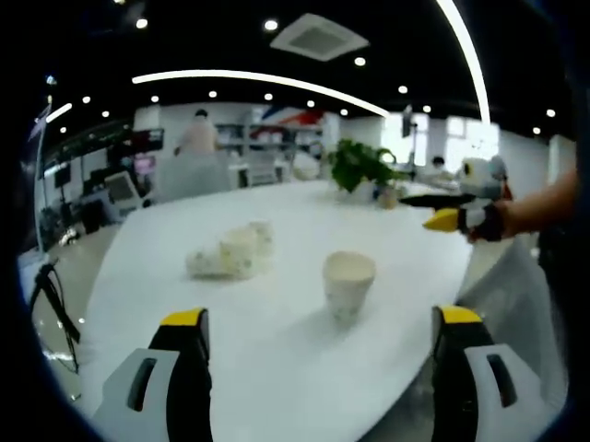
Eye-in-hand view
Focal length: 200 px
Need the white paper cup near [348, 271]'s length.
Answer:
9 centimetres
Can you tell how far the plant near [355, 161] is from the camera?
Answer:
78 centimetres
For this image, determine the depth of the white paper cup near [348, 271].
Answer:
24 centimetres
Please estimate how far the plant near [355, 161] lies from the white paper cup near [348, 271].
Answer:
65 centimetres
